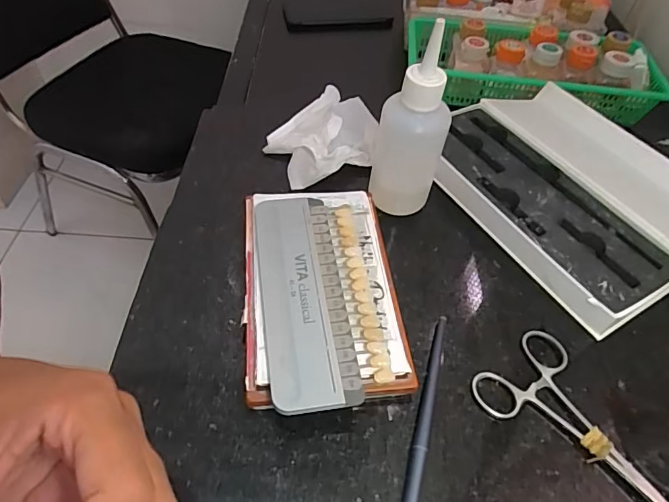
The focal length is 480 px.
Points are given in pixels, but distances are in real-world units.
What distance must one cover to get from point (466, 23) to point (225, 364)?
1.604ft

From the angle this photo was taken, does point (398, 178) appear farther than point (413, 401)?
Yes

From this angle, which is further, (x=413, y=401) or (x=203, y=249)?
(x=203, y=249)

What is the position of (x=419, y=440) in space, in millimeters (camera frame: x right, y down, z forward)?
(45, 101, 265)

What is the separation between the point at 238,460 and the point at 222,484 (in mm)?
13

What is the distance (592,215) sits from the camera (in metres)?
0.356

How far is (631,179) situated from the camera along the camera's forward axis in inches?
16.96

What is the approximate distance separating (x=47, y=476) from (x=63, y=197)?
1.226 meters

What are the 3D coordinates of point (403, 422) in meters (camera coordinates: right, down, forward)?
(0.039, 0.096, 0.277)

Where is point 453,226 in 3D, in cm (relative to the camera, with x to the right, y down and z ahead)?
(9.1, -2.0, 36.8)

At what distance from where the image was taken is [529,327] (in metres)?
0.320

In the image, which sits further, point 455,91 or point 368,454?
point 455,91

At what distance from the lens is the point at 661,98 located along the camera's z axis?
52.6 cm

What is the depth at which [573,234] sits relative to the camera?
345 millimetres

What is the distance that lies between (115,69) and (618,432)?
1131 millimetres

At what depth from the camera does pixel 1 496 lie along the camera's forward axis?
0.595ft

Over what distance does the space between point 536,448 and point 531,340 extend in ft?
0.221

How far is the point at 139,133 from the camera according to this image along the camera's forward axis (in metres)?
0.874

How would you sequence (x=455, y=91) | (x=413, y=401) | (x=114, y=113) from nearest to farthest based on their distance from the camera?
(x=413, y=401)
(x=455, y=91)
(x=114, y=113)

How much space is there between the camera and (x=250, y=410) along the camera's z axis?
10.78 inches

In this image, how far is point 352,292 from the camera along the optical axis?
0.980ft

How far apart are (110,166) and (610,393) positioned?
872 mm

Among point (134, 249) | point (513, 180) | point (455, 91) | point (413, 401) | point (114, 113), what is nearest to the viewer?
point (413, 401)
